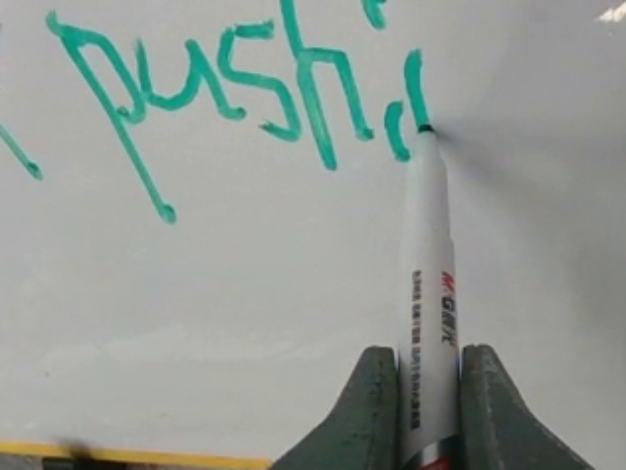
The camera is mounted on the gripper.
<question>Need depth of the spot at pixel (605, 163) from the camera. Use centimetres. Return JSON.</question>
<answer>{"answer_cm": 17.0}</answer>
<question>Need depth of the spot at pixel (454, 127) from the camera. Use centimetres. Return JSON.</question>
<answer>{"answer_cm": 17.5}</answer>
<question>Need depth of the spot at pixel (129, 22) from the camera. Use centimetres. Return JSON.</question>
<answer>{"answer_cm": 18.0}</answer>
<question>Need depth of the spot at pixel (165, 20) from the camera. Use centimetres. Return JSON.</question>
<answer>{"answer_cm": 17.7}</answer>
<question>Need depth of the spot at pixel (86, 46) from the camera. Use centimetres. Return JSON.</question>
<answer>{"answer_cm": 18.8}</answer>
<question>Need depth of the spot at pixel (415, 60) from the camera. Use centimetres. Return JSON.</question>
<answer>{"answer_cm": 16.6}</answer>
